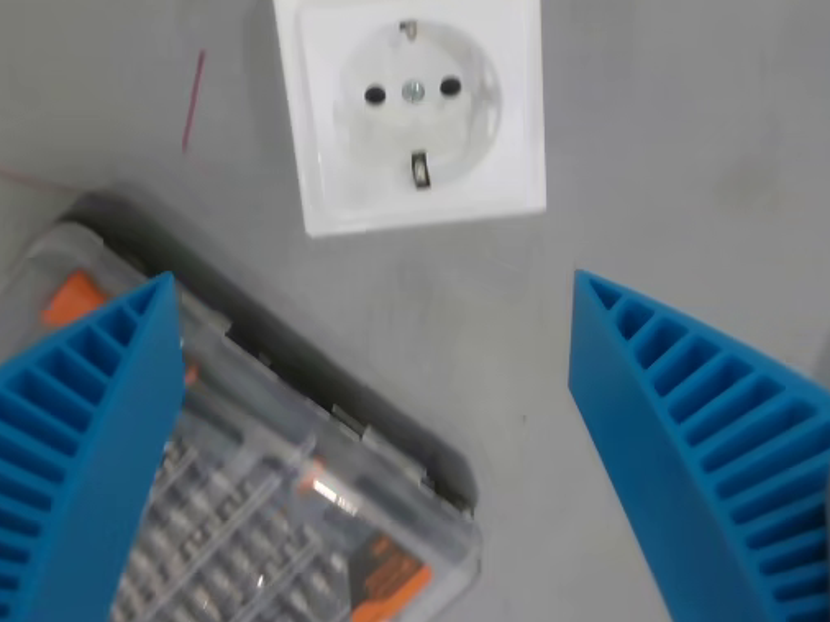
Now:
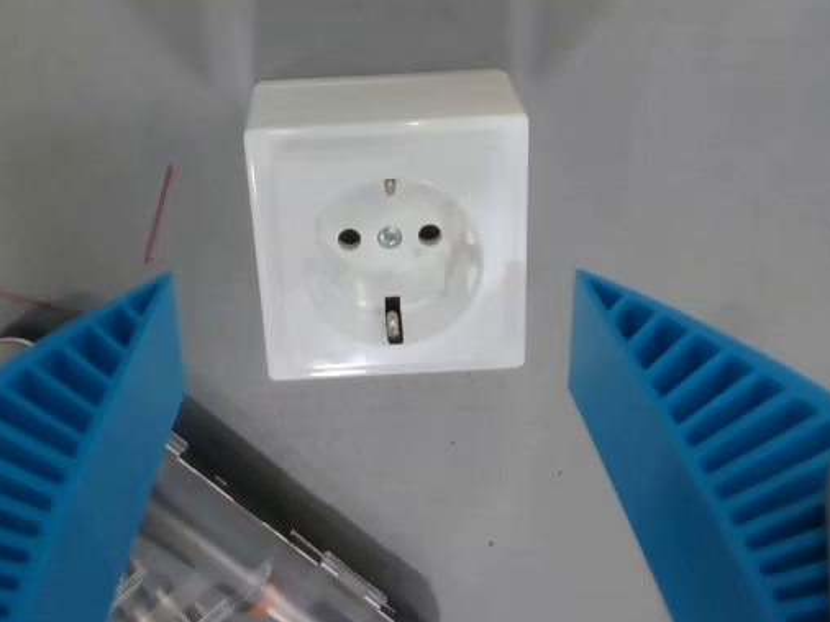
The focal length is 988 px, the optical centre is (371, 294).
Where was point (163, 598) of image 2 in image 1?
[214, 475]
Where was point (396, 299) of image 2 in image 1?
[421, 154]
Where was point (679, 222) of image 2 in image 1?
[693, 82]
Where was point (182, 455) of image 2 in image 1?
[227, 333]
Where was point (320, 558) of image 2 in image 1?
[362, 432]
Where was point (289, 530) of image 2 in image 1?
[331, 406]
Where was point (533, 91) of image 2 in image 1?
out of view
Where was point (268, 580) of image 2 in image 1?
[313, 452]
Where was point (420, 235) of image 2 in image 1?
[442, 89]
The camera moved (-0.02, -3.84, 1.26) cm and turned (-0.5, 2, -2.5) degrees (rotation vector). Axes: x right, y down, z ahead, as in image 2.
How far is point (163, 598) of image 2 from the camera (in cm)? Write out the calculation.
Match in image 1: (214, 475)
Lens distortion: small
With the camera's turn undone = (214, 475) rotated by (0.5, -2, 2.5) degrees = (171, 459)
Disparity in y = 459 - 598 = -139 px
Pixels from centre = 459 - 294 = 165 px
Depth = (focal length * move down - pixels from centre * move ahead) / disparity = (988 * (-3.84) - 165 * 1.26) / (-139) = (-3793.92 - 207.9) / (-139) = -4001.82 / (-139) = 28.8 cm
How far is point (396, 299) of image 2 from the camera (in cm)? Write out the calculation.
Match in image 1: (421, 154)
Lens distortion: small
With the camera's turn undone = (421, 154) rotated by (0.5, -2, 2.5) degrees = (393, 147)
Disparity in y = 147 - 299 = -152 px
Pixels from centre = 147 - 294 = -147 px
Depth = (focal length * move down - pixels from centre * move ahead) / disparity = (988 * (-3.84) - (-147) * 1.26) / (-152) = (-3793.92 - (-185.22)) / (-152) = -3608.7 / (-152) = 23.7 cm
